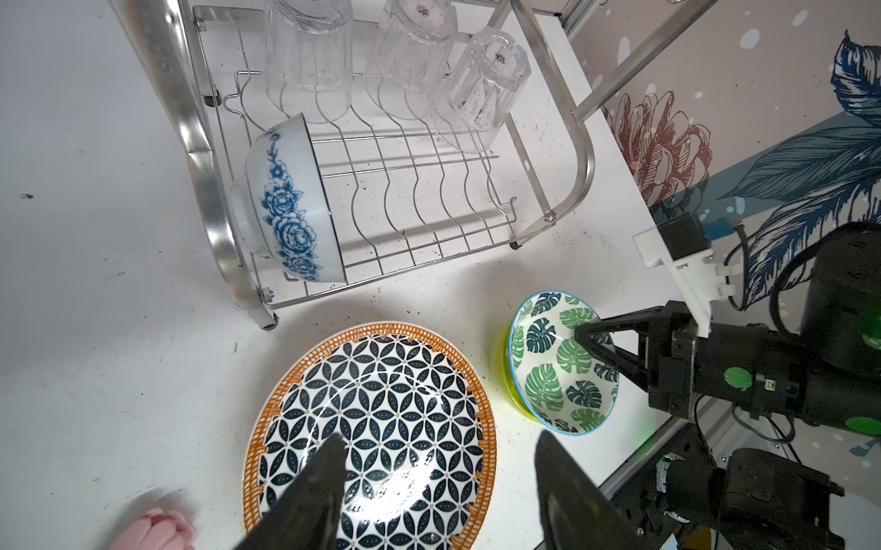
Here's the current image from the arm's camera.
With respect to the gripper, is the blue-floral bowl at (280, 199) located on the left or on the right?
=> left
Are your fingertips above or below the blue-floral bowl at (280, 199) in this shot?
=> below
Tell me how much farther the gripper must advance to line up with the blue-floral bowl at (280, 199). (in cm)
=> 12.0
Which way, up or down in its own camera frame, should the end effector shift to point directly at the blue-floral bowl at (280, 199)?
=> up
